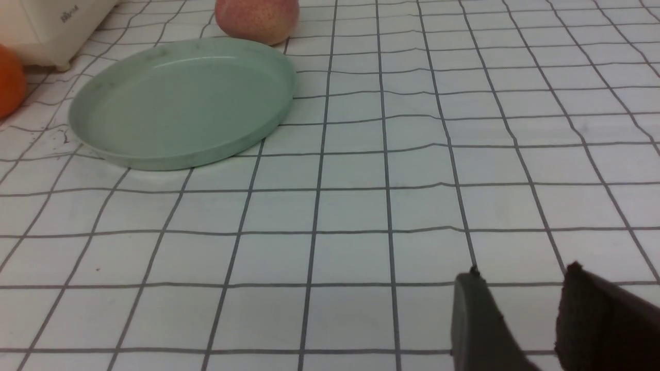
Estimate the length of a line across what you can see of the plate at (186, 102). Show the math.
True size ≈ 18.2 cm
Edges: (70, 123), (295, 86)
Apparent size = √((295 − 70)² + (123 − 86)²) = 228 px
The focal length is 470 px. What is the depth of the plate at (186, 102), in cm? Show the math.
Distance from the camera = focal length × true size / apparent size = 470 × 18.2 / 228 = 37.5 cm
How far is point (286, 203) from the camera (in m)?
0.314
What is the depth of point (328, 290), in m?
0.261
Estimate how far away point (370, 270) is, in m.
0.269
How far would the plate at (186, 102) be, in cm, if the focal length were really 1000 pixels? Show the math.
Distance from the camera = focal length × true size / apparent size = 1000 × 18.2 / 228 = 79.8 cm
